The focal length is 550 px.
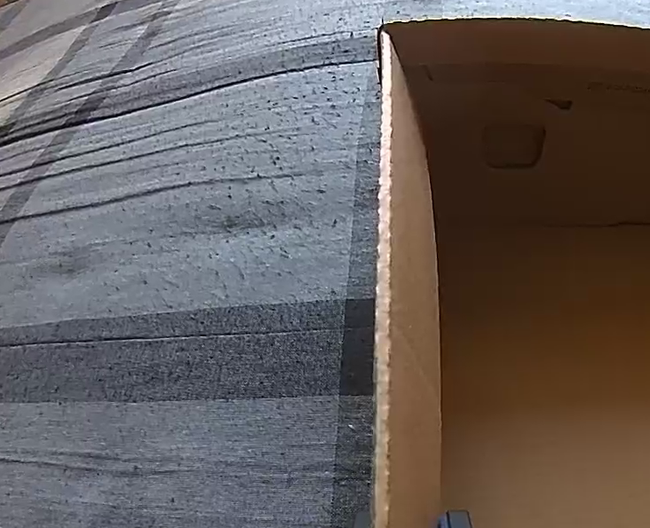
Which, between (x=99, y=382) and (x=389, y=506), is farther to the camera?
(x=99, y=382)

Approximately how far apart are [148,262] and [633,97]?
0.269 meters

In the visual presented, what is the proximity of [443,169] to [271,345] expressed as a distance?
0.379 ft

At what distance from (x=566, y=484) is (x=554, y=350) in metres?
0.061

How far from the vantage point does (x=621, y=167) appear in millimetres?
241

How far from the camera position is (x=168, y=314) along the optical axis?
0.277m

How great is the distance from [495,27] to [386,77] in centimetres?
6.2

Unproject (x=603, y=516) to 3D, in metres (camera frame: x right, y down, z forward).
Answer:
(0.102, 0.090, 0.165)

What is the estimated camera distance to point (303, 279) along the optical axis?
274 mm

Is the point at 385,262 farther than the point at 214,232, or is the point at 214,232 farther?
the point at 214,232

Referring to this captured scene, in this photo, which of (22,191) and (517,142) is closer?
(517,142)

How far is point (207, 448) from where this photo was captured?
0.714ft

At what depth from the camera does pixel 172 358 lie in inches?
10.09

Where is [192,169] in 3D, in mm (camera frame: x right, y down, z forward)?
(-91, -67, 366)

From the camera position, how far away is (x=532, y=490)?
7.03 inches

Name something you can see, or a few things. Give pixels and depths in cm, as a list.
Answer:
- open cardboard box [638, 415]: 18.9 cm

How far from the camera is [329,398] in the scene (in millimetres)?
223

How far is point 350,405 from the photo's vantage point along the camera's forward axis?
21.9cm
